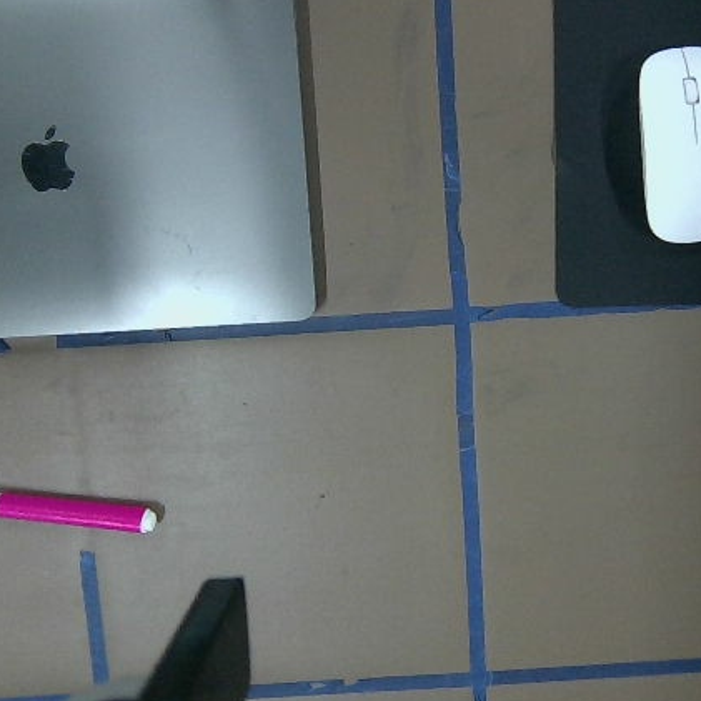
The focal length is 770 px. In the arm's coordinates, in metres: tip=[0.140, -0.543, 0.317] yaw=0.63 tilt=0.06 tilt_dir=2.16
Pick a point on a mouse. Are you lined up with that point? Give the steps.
Mouse: at (688, 85)
Going straight down, the gripper lands at: (440, 377)
Error right in the image ≈ 0.143 m
Error up in the image ≈ 0.168 m
Image right, in the arm's axes = (cos(yaw), sin(yaw)) = (cos(0.63), sin(0.63)) = (0.808, 0.589)
Image up, in the arm's axes = (-sin(yaw), cos(yaw)) = (-0.589, 0.808)
Move = error right × image right + error up × image up = 0.143 × (0.808, 0.589) + 0.168 × (-0.589, 0.808) = (0.017, 0.220) m
Goal = tip + move = (0.140, -0.543) + (0.017, 0.220) = (0.157, -0.323) m
Length of the move = √(0.017² + 0.220²) = 0.221 m
Lined up (within 0.02 m)? 0.221 ≥ 0.02, so no
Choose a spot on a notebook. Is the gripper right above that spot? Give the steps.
Notebook: at (95, 144)
Going straight down, the gripper lands at: (440, 377)
Error right in the image ≈ -0.200 m
Error up in the image ≈ 0.146 m
Image right, in the arm's axes = (cos(yaw), sin(yaw)) = (cos(0.63), sin(0.63)) = (0.808, 0.589)
Image up, in the arm's axes = (-sin(yaw), cos(yaw)) = (-0.589, 0.808)
Move = error right × image right + error up × image up = -0.200 × (0.808, 0.589) + 0.146 × (-0.589, 0.808) = (-0.248, 0.000) m
Goal = tip + move = (0.140, -0.543) + (-0.248, 0.000) = (-0.108, -0.543) m
Length of the move = √((-0.248)² + 0.000²) = 0.248 m
Lined up (within 0.02 m)? 0.248 ≥ 0.02, so no
